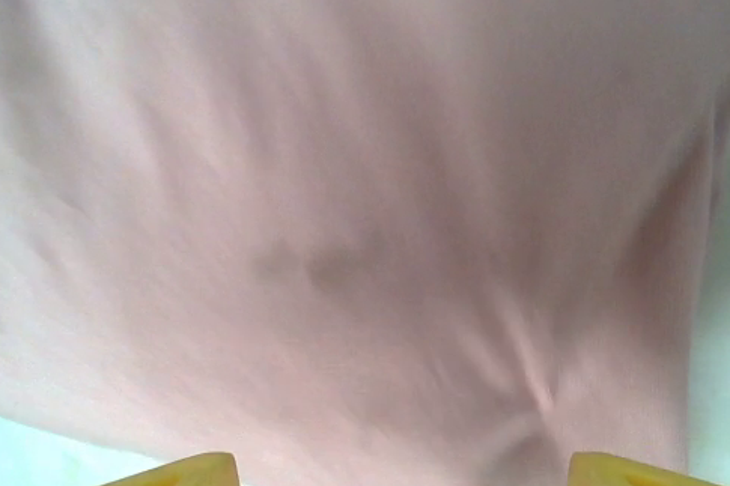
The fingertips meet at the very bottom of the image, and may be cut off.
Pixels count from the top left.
Depth aside, aligning with the folded salmon-pink t-shirt near <339, 163> needs a move of 0.018 metres to the left and 0.022 metres up.
The axial distance from the jaws to the folded salmon-pink t-shirt near <339, 163> is 0.099 metres.
